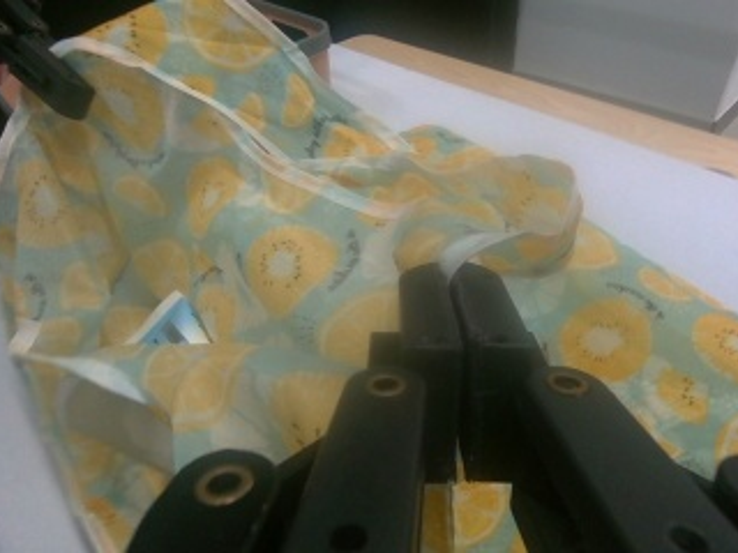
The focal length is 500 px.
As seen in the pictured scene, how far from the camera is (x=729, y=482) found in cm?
5.3

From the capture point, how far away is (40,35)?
10.99 inches

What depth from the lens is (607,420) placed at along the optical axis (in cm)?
6.2

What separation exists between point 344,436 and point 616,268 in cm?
24.9

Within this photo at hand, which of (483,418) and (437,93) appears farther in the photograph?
(437,93)

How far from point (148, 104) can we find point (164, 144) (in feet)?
0.07

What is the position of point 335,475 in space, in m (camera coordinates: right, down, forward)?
(-0.004, 0.022, 0.055)

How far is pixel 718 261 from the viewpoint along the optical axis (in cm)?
31.1

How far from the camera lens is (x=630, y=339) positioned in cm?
24.3

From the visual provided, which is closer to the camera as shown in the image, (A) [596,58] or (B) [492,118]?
(B) [492,118]

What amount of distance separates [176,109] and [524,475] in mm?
240

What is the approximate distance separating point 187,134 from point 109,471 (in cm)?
16.6

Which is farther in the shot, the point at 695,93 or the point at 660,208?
the point at 695,93

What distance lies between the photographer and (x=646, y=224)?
345mm

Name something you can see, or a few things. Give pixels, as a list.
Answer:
- bag [294, 256]

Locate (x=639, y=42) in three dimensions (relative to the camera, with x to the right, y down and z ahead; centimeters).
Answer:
(84.5, -73.1, 150.2)

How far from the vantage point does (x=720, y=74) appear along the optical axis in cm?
139.1

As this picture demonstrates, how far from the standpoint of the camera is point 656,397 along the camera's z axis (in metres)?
0.23
